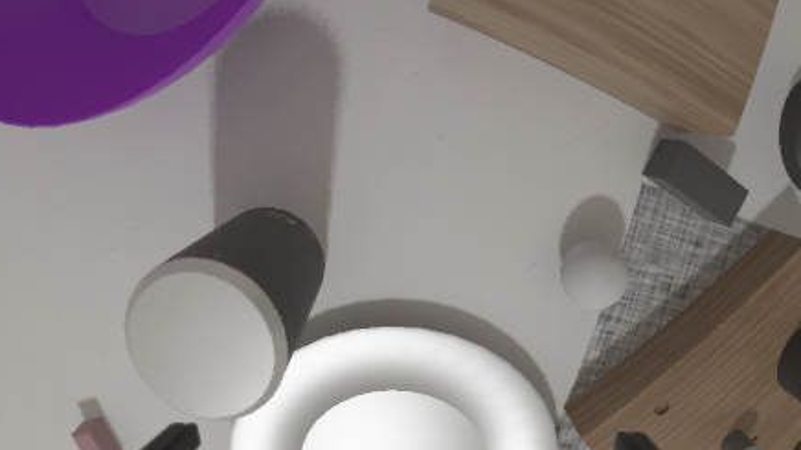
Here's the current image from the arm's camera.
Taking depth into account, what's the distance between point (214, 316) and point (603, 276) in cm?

19.3 centimetres

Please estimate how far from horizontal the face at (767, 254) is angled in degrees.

90 degrees

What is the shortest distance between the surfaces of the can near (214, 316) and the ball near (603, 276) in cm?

13.2 centimetres

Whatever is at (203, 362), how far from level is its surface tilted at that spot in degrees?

0 degrees

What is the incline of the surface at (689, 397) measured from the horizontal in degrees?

0 degrees

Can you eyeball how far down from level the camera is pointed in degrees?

79 degrees

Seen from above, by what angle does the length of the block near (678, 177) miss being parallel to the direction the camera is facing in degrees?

58 degrees

